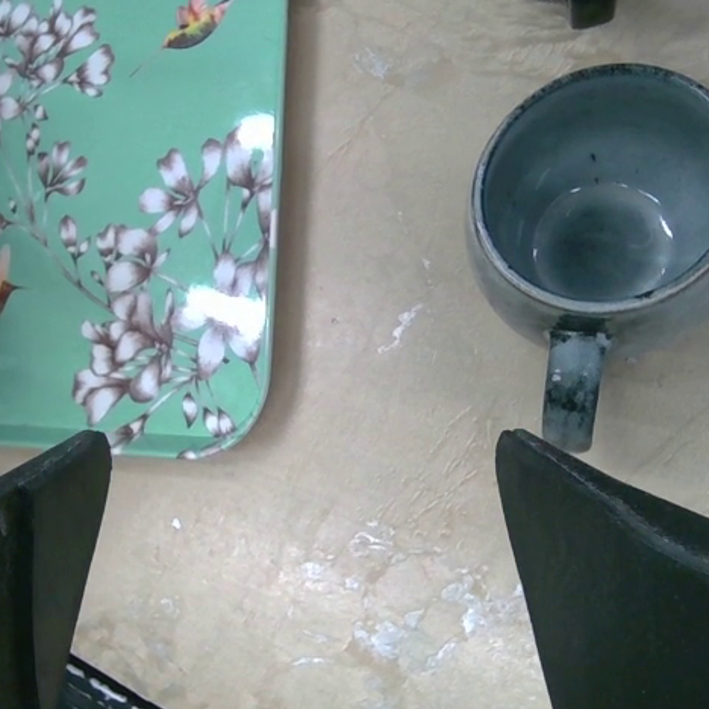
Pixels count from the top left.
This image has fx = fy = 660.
Query: With the camera held level facing north, which way from centre lies the mug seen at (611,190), west or east?
Result: east
Query: Is the mug inside a full-height crop that spans from the image's right edge to the gripper?
Result: yes
